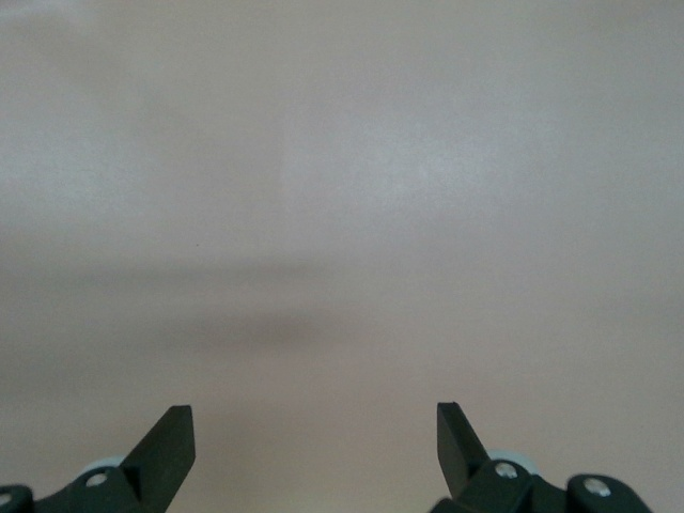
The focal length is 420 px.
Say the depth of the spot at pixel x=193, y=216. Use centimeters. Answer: 61.1
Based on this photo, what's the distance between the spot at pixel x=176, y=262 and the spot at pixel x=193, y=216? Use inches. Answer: 2.9
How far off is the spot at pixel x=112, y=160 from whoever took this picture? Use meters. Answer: 0.602
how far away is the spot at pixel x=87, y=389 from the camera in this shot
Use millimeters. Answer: 646
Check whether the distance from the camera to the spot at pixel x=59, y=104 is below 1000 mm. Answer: Yes.
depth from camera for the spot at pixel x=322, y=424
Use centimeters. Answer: 65.0
